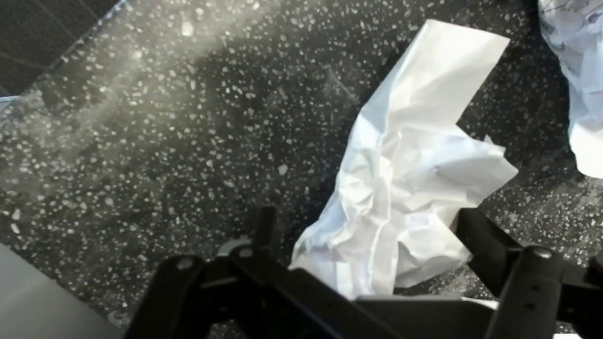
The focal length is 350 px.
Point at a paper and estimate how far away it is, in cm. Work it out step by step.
Position in the image: (391, 193)
Edges: (352, 127), (483, 198)
Span in the image = √((483 - 352)² + (198 - 127)²) = 149 px
True span ≈ 6.6 cm
Depth = focal length × true span / span in the image = 350 × 6.6 / 149 = 15.5 cm
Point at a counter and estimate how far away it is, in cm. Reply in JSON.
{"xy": [212, 141], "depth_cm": 15.7}
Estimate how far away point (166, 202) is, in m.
0.161
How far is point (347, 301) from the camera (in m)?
0.086
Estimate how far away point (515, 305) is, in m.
0.085
